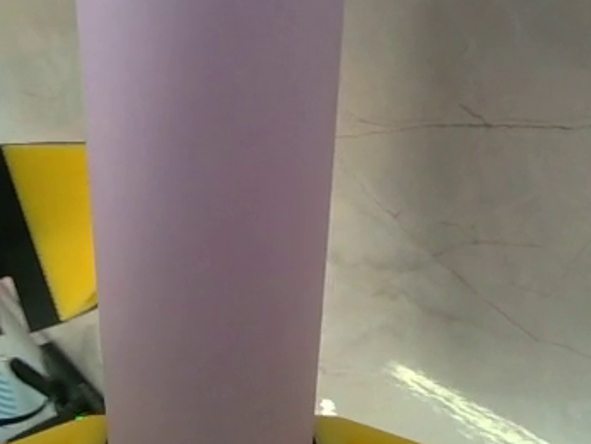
Relative to the camera, the point at x=115, y=205 sits at a depth of 63 mm.
The estimated distance from the point at x=195, y=241 to the point at x=475, y=414 is 147 mm.
The point at x=376, y=67 appears at a camera distance of 170 mm.
